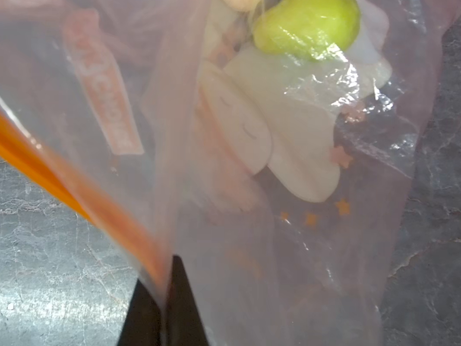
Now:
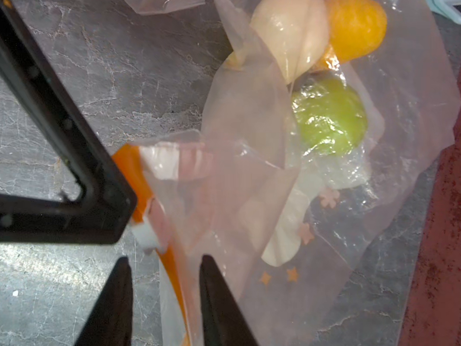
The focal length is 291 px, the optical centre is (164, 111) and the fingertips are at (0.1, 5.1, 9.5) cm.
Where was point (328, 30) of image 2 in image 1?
out of view
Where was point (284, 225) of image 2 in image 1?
[312, 155]
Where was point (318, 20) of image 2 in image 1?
out of view
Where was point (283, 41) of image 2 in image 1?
out of view
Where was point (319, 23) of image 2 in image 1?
out of view
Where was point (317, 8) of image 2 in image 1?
out of view
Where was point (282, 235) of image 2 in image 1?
[314, 166]
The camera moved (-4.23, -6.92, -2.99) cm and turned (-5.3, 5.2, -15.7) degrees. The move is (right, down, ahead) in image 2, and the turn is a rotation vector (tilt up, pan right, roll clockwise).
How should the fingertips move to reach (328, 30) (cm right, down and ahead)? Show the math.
Same point in image 1: out of view, so can't triangulate
Depth by eye ≈ 27.5 cm
Right of the camera ≈ 15.5 cm
Down from the camera ≈ -7.1 cm
Offset = (right, down, depth) - fingertips = (15.5, -7.1, 27.5) - (0.1, 5.1, 9.5) = (15.4, -12.2, 18.0) cm
Would the fingertips close on that exact spot? no
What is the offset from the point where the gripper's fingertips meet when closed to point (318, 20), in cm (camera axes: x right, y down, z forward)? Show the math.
Same point in image 1: out of view, so can't triangulate
Depth by eye ≈ 26.9 cm
Right of the camera ≈ 14.2 cm
Down from the camera ≈ -7.8 cm
Offset = (right, down, depth) - fingertips = (14.2, -7.8, 26.9) - (0.1, 5.1, 9.5) = (14.1, -12.9, 17.4) cm
Would the fingertips close on that exact spot? no
